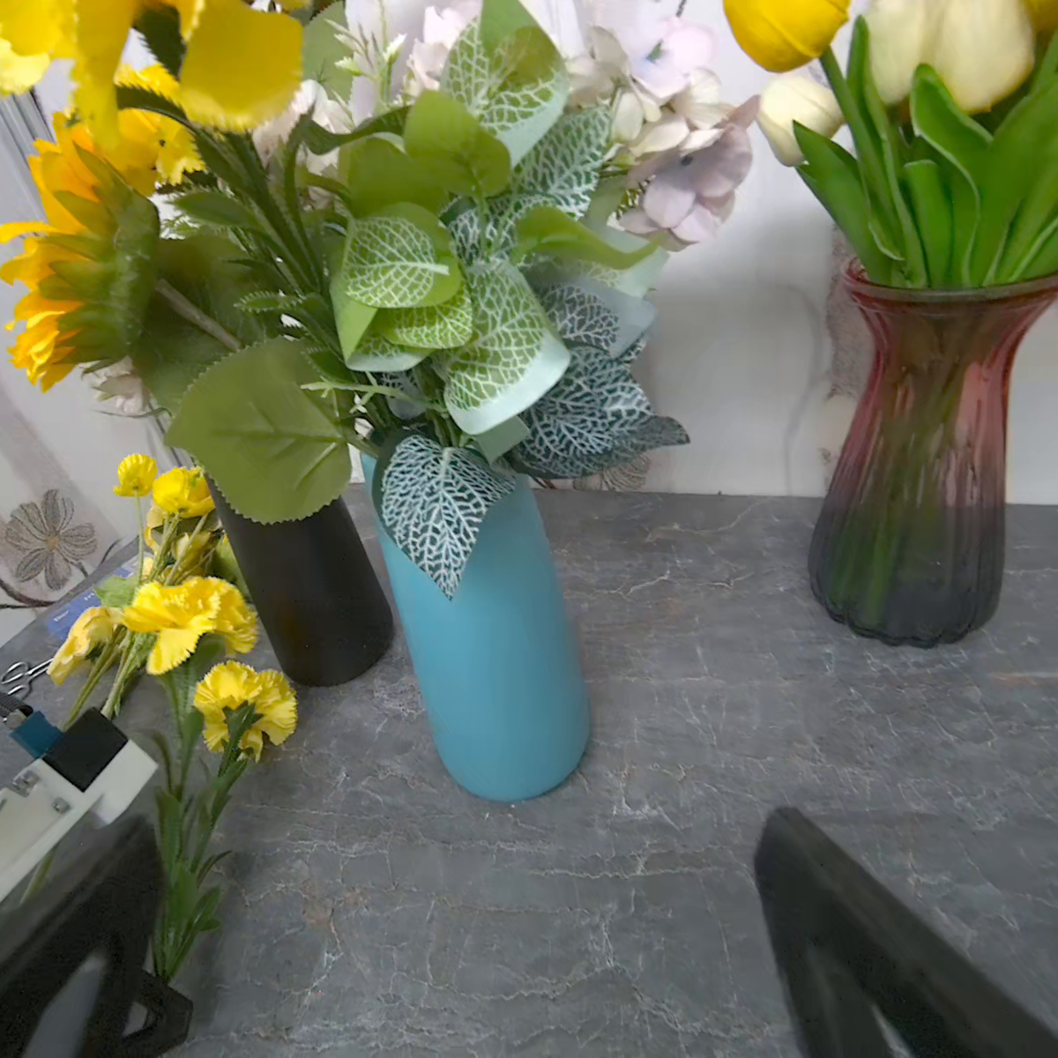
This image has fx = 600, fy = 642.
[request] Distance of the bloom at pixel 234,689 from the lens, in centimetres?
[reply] 41.0
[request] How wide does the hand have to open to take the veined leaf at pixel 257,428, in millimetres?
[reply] 54
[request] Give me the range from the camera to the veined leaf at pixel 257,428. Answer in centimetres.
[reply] 23.2
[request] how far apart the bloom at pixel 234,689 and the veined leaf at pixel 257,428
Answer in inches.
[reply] 9.4
